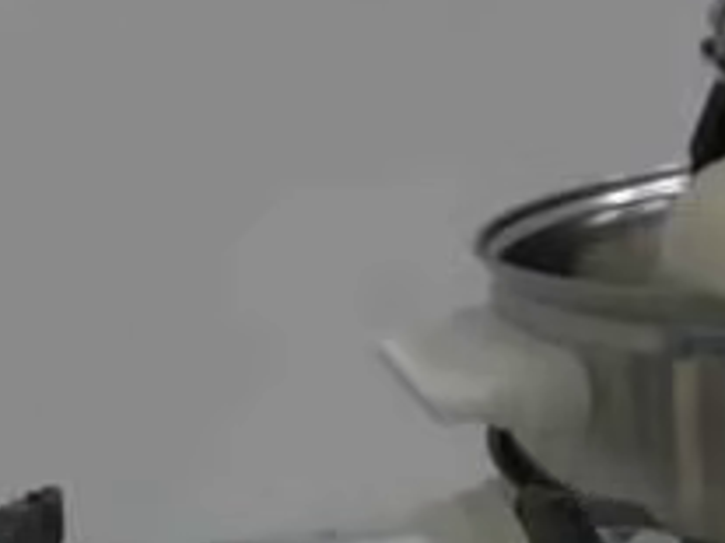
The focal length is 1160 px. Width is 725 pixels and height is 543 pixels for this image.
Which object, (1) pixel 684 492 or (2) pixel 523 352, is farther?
(2) pixel 523 352

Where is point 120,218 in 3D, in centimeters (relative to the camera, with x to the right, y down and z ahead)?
(-14.6, -3.1, 68.4)

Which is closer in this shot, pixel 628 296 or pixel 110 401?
pixel 628 296

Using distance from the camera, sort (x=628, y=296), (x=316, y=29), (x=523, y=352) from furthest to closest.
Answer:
(x=316, y=29)
(x=523, y=352)
(x=628, y=296)

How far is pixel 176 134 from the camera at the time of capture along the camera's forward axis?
26.68 inches

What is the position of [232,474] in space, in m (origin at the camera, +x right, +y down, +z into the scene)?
(-0.083, 0.127, 0.722)

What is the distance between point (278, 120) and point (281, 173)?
31mm

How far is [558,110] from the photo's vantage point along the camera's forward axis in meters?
0.70

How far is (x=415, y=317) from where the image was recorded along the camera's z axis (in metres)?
0.71

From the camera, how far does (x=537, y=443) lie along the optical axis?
35.6cm

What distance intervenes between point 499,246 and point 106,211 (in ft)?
1.07

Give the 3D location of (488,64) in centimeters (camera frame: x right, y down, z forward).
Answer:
(7.2, -12.1, 69.0)

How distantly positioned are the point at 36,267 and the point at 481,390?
41.5 cm

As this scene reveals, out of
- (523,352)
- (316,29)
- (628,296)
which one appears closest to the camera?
(628,296)

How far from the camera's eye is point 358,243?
0.70 metres

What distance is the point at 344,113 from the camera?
687 mm

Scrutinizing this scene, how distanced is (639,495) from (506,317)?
2.72 inches

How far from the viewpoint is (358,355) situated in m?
0.72

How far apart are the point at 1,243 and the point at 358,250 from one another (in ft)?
0.71

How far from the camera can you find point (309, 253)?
27.58 inches

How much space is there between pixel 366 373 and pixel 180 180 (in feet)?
0.54

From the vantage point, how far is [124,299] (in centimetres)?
69.4
